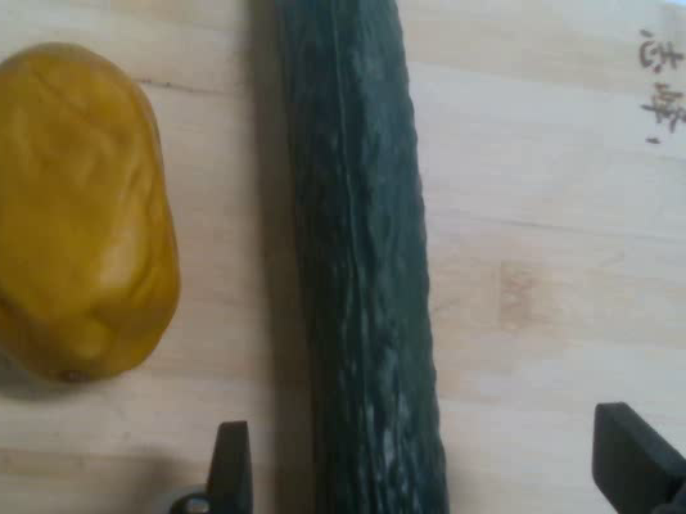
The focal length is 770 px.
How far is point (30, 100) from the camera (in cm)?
18.4
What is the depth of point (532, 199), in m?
0.267
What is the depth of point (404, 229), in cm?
21.1
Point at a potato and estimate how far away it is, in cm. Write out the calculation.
Pixel: (64, 213)
Edges: (39, 46), (90, 381)
Apparent size = sqrt((90 - 39)^2 + (381 - 46)^2) = 339 px
Physical size ≈ 8.4 cm
Distance from the camera = focal length * physical size / apparent size = 770 * 8.4 / 339 = 19.1 cm
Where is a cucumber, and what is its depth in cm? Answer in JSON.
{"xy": [359, 258], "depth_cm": 20.7}
